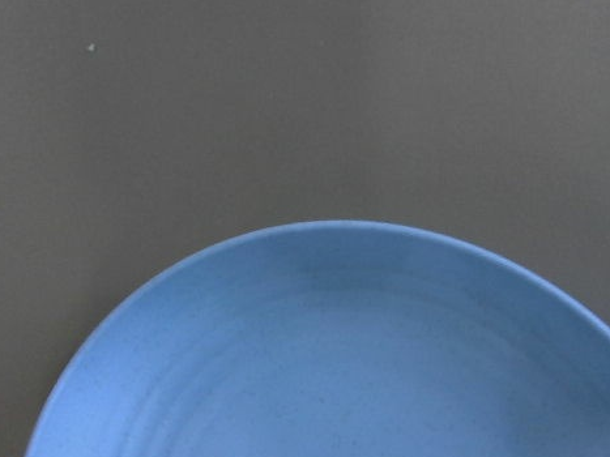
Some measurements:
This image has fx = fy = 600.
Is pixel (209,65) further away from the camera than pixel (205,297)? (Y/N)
Y
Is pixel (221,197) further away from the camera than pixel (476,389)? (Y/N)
Y
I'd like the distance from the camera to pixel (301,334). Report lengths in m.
~0.209 m
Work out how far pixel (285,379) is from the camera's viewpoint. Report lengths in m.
~0.211 m
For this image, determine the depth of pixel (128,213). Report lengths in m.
~0.238 m
